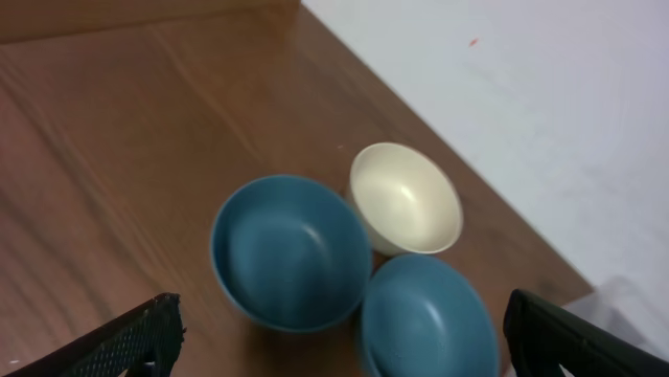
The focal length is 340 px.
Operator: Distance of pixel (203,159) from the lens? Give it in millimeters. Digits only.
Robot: 427
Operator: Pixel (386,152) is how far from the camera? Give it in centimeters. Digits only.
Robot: 49.1
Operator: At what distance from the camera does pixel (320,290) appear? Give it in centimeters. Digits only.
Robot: 39.4
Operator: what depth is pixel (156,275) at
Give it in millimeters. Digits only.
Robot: 334
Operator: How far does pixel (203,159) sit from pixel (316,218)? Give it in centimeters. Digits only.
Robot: 16.0
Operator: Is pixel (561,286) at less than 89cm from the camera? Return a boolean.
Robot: true
